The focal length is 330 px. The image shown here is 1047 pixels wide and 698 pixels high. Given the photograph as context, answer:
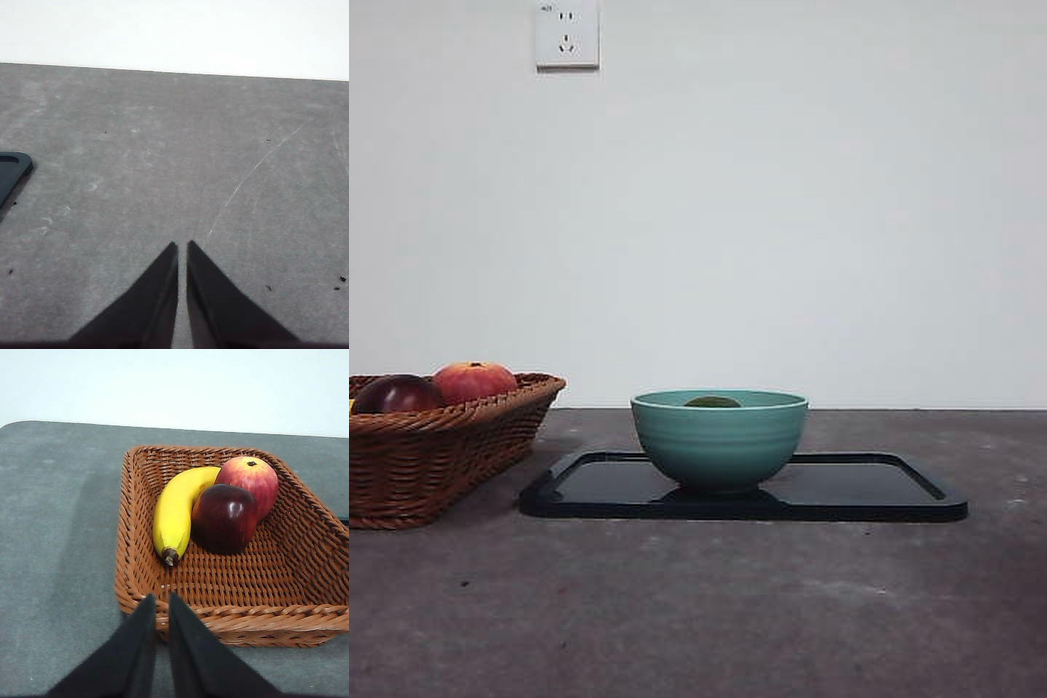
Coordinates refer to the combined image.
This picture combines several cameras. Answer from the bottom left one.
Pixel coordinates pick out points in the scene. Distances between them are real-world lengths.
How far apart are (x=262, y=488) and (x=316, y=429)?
0.498 m

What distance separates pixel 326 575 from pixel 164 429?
1.724 ft

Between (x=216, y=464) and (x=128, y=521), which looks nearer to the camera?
(x=128, y=521)

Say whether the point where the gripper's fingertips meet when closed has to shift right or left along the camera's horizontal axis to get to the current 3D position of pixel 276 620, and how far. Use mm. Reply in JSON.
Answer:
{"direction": "right", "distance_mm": 64}

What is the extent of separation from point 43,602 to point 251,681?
0.806 ft

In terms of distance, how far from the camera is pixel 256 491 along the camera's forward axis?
342 mm

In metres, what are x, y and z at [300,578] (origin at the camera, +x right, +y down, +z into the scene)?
(0.115, 0.050, 0.308)

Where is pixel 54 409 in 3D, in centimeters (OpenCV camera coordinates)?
(-25.3, -24.1, 69.4)

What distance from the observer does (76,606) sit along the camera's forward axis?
0.909 ft

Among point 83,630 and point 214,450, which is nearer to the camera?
point 83,630

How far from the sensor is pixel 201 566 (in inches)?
12.44

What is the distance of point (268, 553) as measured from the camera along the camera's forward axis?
0.342 metres

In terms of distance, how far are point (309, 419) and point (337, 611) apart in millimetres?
634

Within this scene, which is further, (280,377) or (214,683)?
(280,377)

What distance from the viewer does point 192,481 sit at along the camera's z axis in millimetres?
376

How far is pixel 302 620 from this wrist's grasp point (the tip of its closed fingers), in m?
0.116

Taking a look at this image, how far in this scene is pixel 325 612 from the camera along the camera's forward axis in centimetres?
20.6

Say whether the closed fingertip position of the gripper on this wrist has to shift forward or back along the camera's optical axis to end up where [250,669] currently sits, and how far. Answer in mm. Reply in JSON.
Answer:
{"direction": "back", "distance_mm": 48}

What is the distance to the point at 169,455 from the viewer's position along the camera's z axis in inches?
17.09

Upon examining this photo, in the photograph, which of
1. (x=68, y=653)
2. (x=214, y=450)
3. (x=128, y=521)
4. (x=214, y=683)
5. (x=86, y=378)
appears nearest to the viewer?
(x=214, y=683)

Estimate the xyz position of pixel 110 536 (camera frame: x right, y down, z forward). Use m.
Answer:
(-0.071, 0.015, 0.366)

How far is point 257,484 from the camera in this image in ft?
1.128

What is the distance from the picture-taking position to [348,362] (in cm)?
67.7

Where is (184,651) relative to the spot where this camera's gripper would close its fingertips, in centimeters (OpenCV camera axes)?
(0.6, 0.4, -3.6)

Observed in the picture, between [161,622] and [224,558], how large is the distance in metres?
0.144

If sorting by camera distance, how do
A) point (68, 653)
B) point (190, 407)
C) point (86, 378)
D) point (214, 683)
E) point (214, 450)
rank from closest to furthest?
1. point (214, 683)
2. point (68, 653)
3. point (214, 450)
4. point (86, 378)
5. point (190, 407)

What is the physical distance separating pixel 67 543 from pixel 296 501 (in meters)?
0.246
